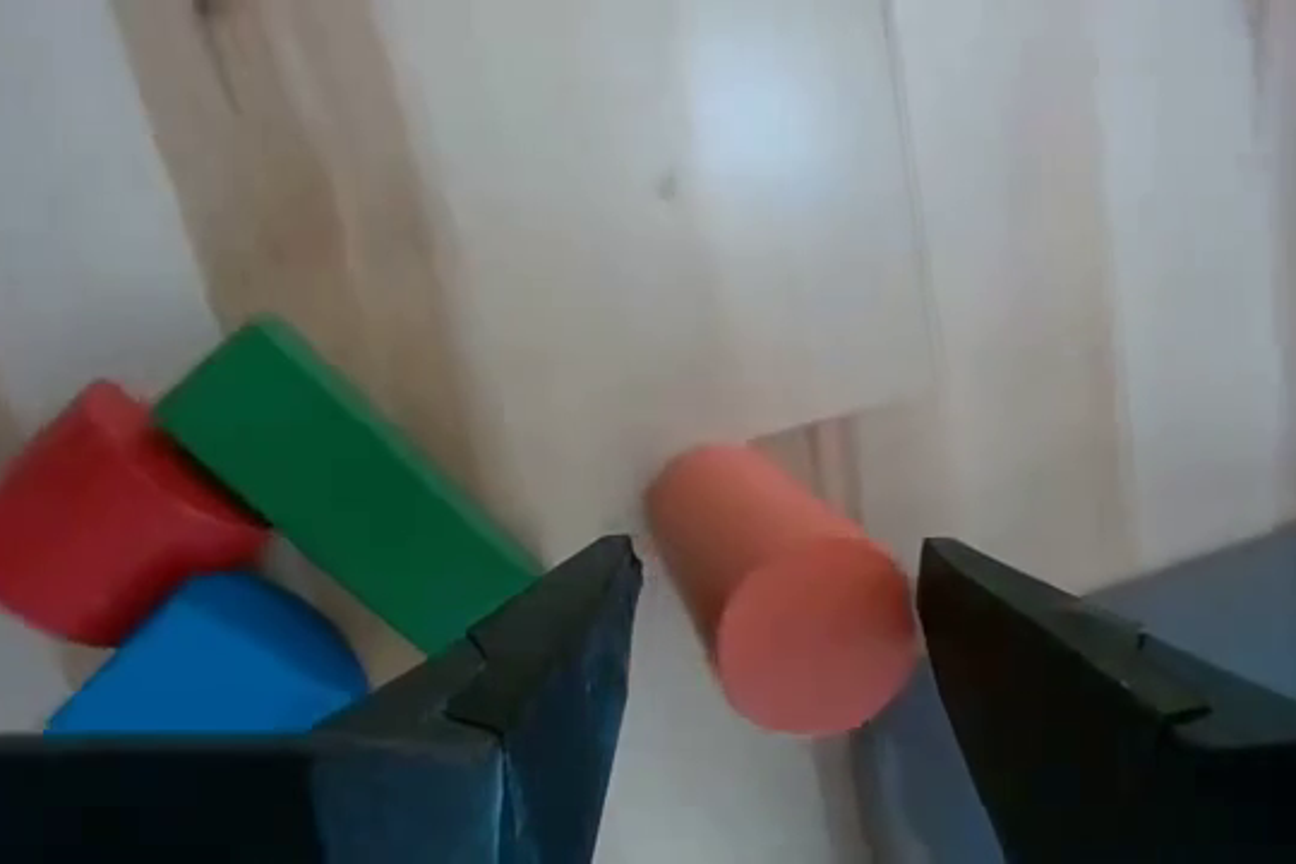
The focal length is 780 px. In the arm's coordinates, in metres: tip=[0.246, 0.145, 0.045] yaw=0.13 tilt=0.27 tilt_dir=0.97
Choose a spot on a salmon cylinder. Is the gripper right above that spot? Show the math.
Salmon cylinder: pixel (781, 586)
Where the gripper would land: (781, 568)
Offset right in the image ≈ -0.002 m
Offset up in the image ≈ 0.000 m
Image right, in the arm's axes = (cos(yaw), sin(yaw)) = (cos(0.13), sin(0.13)) = (0.992, 0.130)
Image up, in the arm's axes = (-sin(yaw), cos(yaw)) = (-0.130, 0.992)
Move = offset right * image right + offset up * image up = -0.002 * (0.992, 0.130) + 0.000 * (-0.130, 0.992) = (-0.002, 0.000) m
Target = tip + move = (0.246, 0.145) + (-0.002, 0.000) = (0.244, 0.145) m
Length of the move = sqrt((-0.002)^2 + 0.000^2) = 0.002 m
Lined up (within 0.02 m)? 0.002 < 0.02, so yes
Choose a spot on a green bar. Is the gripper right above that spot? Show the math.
Green bar: pixel (337, 493)
Where the gripper would land: (781, 568)
Offset right in the image ≈ -0.068 m
Offset up in the image ≈ 0.006 m
Image right, in the arm's axes = (cos(yaw), sin(yaw)) = (cos(0.13), sin(0.13)) = (0.992, 0.130)
Image up, in the arm's axes = (-sin(yaw), cos(yaw)) = (-0.130, 0.992)
Move = offset right * image right + offset up * image up = -0.068 * (0.992, 0.130) + 0.006 * (-0.130, 0.992) = (-0.068, -0.003) m
Target = tip + move = (0.246, 0.145) + (-0.068, -0.003) = (0.178, 0.142) m
Length of the move = sqrt((-0.068)^2 + (-0.003)^2) = 0.068 m
Lined up (within 0.02 m)? 0.068 >= 0.02, so no
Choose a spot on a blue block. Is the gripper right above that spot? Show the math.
Blue block: pixel (193, 661)
Where the gripper would land: (781, 568)
Offset right in the image ≈ -0.088 m
Offset up in the image ≈ -0.019 m
Image right, in the arm's axes = (cos(yaw), sin(yaw)) = (cos(0.13), sin(0.13)) = (0.992, 0.130)
Image up, in the arm's axes = (-sin(yaw), cos(yaw)) = (-0.130, 0.992)
Move = offset right * image right + offset up * image up = -0.088 * (0.992, 0.130) + (-0.019) * (-0.130, 0.992) = (-0.085, -0.030) m
Target = tip + move = (0.246, 0.145) + (-0.085, -0.030) = (0.161, 0.115) m
Length of the move = sqrt((-0.085)^2 + (-0.030)^2) = 0.090 m
Lined up (within 0.02 m)? 0.090 >= 0.02, so no
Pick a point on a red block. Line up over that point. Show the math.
Red block: pixel (73, 517)
Where the gripper would land: (781, 568)
Offset right in the image ≈ -0.104 m
Offset up in the image ≈ 0.005 m
Image right, in the arm's axes = (cos(yaw), sin(yaw)) = (cos(0.13), sin(0.13)) = (0.992, 0.130)
Image up, in the arm's axes = (-sin(yaw), cos(yaw)) = (-0.130, 0.992)
Move = offset right * image right + offset up * image up = -0.104 * (0.992, 0.130) + 0.005 * (-0.130, 0.992) = (-0.104, -0.009) m
Target = tip + move = (0.246, 0.145) + (-0.104, -0.009) = (0.142, 0.136) m
Length of the move = sqrt((-0.104)^2 + (-0.009)^2) = 0.104 m
Lined up before the move (within 0.02 m)? 0.104 >= 0.02, so no
